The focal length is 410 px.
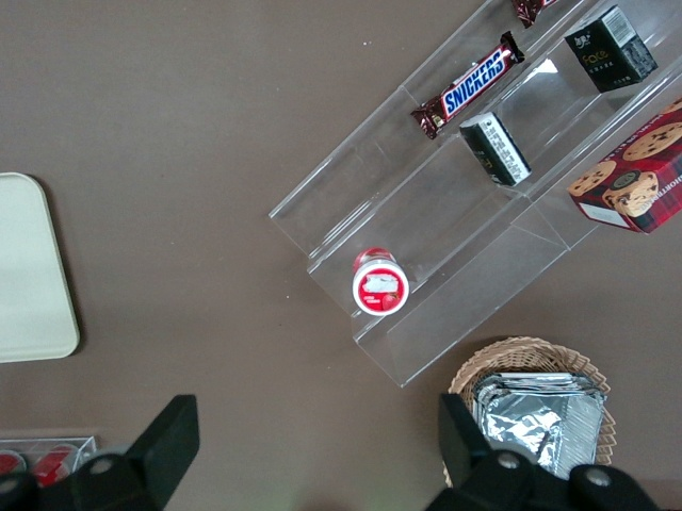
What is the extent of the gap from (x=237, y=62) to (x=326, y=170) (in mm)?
174

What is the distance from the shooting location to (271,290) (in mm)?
578

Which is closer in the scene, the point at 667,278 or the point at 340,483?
the point at 667,278

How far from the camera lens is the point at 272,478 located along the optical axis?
64.6 cm

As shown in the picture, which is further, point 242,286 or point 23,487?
point 242,286

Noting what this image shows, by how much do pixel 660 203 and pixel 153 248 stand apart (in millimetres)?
567

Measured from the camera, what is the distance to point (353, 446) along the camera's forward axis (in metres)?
0.63

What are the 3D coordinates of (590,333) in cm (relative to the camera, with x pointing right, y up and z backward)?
(35.6, -11.3, -59.2)

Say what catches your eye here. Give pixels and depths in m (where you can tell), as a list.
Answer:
- red-lidded canister (380, 283): 0.398 m
- foil basket (532, 395): 0.529 m
- clear acrylic stepped shelf (426, 213)
- tray (28, 277): 0.570 m

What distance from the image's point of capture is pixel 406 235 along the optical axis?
21.91 inches

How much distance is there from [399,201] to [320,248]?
12.4 cm

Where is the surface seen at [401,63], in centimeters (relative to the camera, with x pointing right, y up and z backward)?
(6.9, 24.2, -51.3)

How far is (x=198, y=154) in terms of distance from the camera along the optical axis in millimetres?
537

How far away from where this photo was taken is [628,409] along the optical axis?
62.0 cm

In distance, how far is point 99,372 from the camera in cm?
60.5

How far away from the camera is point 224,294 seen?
0.58 m

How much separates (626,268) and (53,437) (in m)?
0.89

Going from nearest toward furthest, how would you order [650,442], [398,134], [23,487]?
[23,487] → [398,134] → [650,442]
